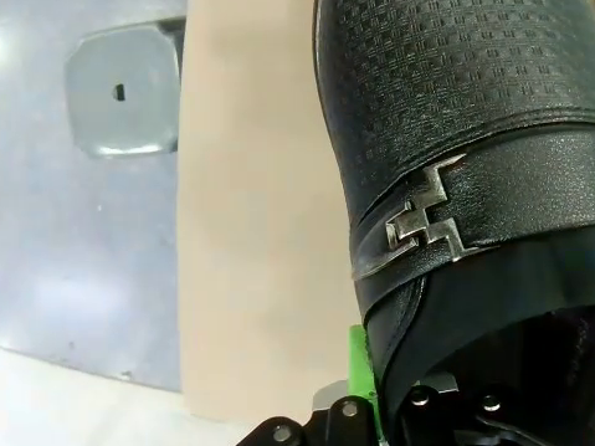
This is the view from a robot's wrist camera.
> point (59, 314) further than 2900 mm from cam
no
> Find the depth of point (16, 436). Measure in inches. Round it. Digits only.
59
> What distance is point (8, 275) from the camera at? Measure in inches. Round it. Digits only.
58
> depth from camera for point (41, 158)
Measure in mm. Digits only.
1290
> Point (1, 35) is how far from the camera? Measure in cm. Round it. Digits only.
115
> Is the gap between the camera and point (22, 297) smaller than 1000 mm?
no
